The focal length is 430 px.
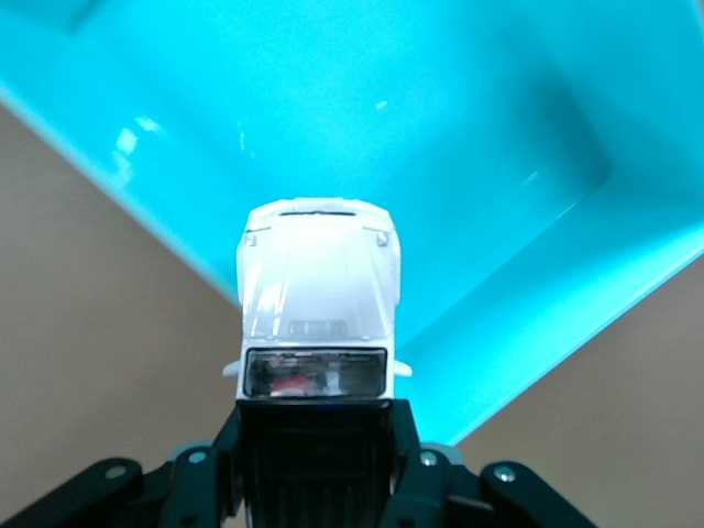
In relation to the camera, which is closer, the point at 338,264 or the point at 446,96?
the point at 338,264

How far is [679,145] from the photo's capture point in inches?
9.58

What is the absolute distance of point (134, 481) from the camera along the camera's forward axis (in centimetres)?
10.7

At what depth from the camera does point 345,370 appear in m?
0.129

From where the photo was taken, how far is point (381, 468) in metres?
0.129

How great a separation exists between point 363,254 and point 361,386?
1.60 inches

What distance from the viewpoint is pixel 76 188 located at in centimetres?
26.5

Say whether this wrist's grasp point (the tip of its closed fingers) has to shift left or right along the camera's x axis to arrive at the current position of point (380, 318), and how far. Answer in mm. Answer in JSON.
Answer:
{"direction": "right", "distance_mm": 19}

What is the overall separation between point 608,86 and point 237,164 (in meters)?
0.235

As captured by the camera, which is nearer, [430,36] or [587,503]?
[430,36]

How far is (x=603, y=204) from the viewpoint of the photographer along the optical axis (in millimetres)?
311

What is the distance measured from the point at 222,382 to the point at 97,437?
107 millimetres

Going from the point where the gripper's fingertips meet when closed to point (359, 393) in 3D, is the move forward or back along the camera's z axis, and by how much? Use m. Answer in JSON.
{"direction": "back", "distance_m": 0.035}

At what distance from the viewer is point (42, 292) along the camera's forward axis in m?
0.283

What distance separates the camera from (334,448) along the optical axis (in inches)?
5.01

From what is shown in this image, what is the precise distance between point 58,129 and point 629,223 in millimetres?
322

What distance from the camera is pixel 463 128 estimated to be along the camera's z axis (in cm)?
29.0

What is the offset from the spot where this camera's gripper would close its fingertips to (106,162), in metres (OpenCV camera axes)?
(-0.102, -0.107, 0.028)

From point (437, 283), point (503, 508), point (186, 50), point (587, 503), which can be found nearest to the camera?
point (503, 508)

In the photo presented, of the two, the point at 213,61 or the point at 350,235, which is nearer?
the point at 350,235

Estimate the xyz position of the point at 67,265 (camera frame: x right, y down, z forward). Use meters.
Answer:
(-0.191, 0.000, 0.280)

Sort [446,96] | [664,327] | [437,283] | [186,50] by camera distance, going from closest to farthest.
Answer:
1. [186,50]
2. [446,96]
3. [437,283]
4. [664,327]

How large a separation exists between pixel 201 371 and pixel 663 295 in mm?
388

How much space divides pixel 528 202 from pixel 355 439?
0.819ft

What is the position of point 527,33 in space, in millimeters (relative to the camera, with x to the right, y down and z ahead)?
(112, -151, 274)

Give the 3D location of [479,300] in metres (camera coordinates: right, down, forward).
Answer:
(0.094, 0.027, 0.322)

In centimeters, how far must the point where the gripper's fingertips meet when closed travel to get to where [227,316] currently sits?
16.9
